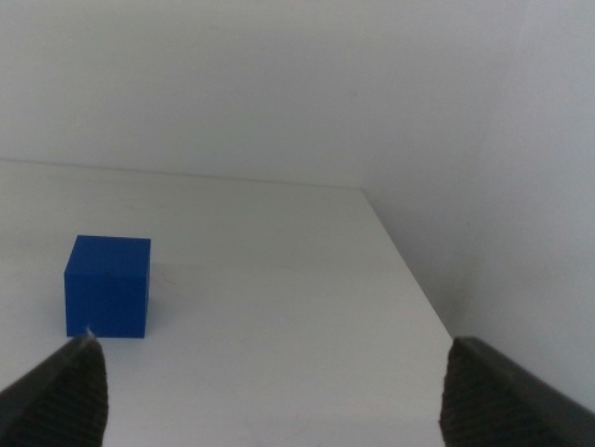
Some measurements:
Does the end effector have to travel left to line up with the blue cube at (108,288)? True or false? True.
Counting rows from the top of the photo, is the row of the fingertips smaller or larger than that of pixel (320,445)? The row number is smaller for the fingertips.
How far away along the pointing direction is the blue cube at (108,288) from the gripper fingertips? 8.9 inches or so.
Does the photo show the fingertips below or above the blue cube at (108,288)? The fingertips appear below the blue cube at (108,288) in the photo.
